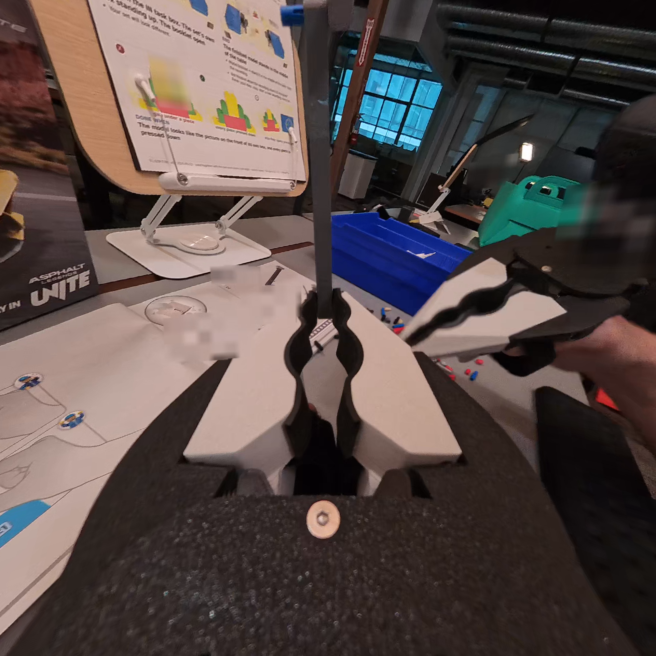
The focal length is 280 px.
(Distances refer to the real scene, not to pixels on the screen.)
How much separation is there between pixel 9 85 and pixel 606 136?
0.388 meters

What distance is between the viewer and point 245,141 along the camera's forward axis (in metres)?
0.383

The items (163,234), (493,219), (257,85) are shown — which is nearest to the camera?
(257,85)

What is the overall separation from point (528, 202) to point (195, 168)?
123.8 centimetres

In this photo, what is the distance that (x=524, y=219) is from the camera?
3.620 feet

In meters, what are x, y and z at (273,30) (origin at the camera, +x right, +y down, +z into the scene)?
(-0.078, -0.427, 0.395)

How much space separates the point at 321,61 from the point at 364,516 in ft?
0.455

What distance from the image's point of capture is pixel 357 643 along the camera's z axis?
37 millimetres

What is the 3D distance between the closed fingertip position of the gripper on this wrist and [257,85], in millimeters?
415

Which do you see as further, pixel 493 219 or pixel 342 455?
pixel 493 219

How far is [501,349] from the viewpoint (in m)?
0.178

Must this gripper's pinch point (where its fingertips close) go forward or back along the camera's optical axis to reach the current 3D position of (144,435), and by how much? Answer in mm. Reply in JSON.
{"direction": "back", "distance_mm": 84}

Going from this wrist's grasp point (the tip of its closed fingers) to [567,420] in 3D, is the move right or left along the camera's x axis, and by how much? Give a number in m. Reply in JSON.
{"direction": "right", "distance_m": 0.293}

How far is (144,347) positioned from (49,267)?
0.386 feet

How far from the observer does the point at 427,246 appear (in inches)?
24.37

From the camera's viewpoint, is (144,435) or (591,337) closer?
(144,435)

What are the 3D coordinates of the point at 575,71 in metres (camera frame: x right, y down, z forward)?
(3.776, -3.912, 4.193)

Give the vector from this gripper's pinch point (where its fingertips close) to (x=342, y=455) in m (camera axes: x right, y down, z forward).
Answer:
(0.012, 0.121, 0.078)

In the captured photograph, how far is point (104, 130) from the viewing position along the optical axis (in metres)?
0.259

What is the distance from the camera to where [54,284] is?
0.888 feet

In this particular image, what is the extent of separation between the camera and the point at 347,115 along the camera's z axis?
3.873 metres

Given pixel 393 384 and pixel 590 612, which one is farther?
pixel 393 384

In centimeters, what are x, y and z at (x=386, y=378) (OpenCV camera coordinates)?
(1.8, 1.6, 8.6)

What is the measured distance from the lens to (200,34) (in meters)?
0.315

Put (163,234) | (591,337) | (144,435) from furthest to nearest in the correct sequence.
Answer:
(163,234)
(591,337)
(144,435)

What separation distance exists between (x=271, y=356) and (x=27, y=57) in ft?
1.009

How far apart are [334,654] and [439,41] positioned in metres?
7.158
